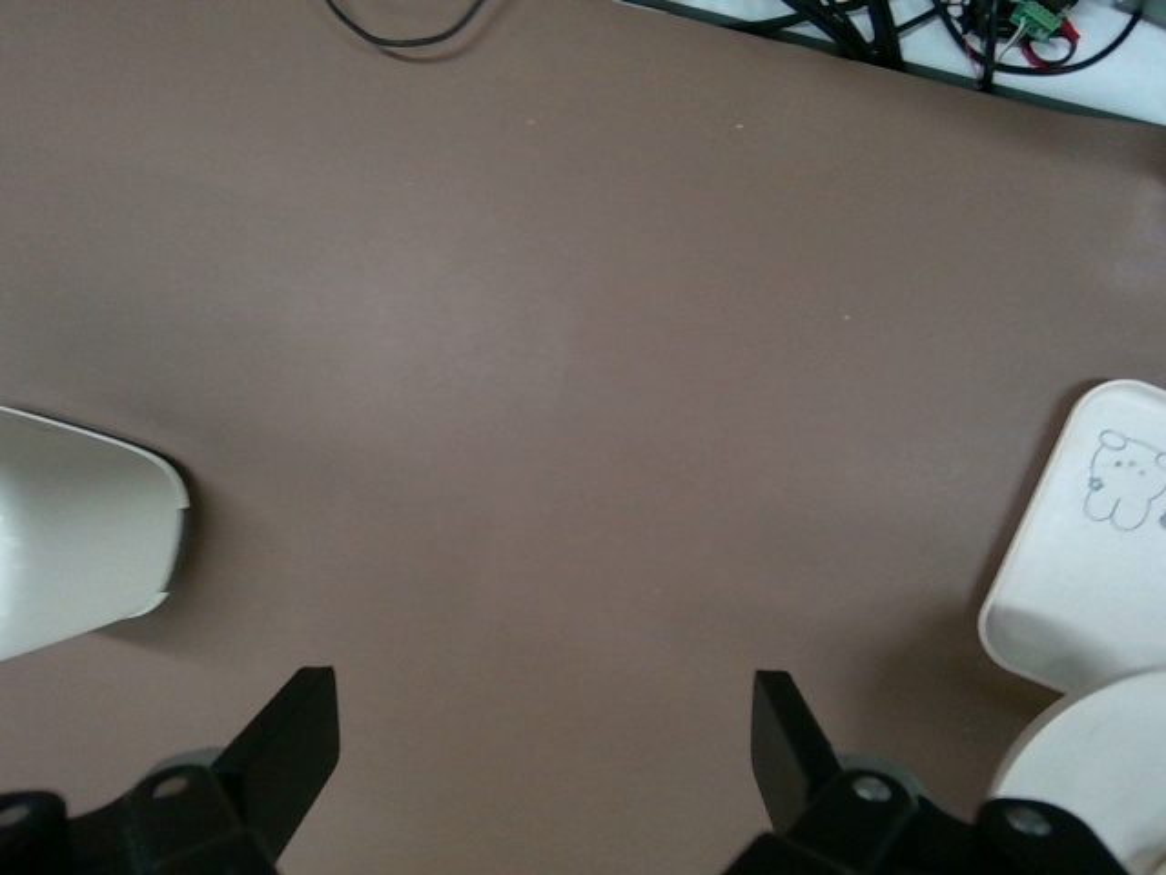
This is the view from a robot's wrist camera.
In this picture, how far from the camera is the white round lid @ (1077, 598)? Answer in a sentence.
The white round lid @ (1077, 598) has a depth from the camera of 50.1 centimetres.
